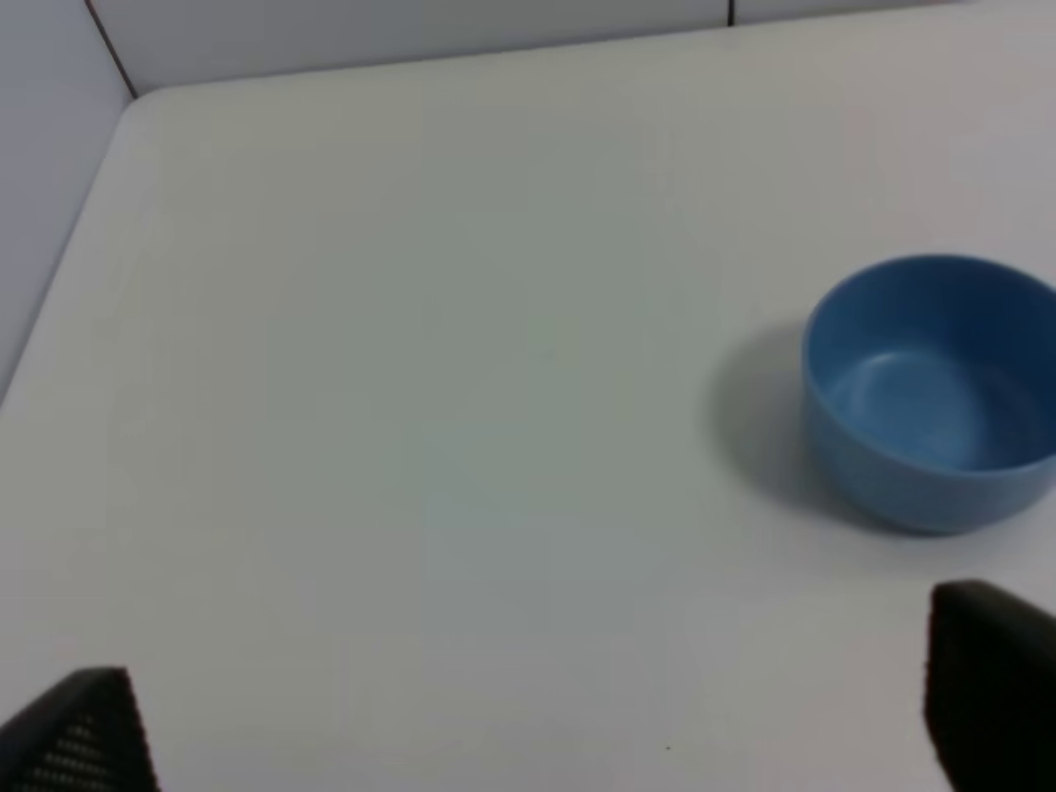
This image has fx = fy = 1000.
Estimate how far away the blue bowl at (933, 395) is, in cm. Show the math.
Real size ≈ 11.8 cm
Edge pixels: (928, 256), (928, 533)
Apparent size = 533 - 256 = 277 px
Distance = focal length × real size / apparent size = 1000 × 11.8 / 277 = 42.6 cm
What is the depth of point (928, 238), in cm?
52.5
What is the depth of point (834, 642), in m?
0.388
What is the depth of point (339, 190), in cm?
59.9
